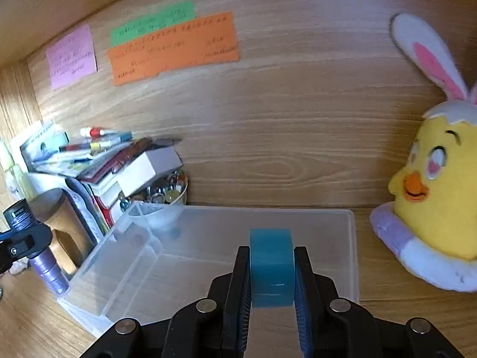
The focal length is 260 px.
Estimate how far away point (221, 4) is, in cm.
24.9
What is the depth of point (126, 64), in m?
0.311
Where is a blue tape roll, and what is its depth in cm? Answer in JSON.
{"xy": [272, 261], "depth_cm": 10.6}
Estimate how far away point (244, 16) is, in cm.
25.5
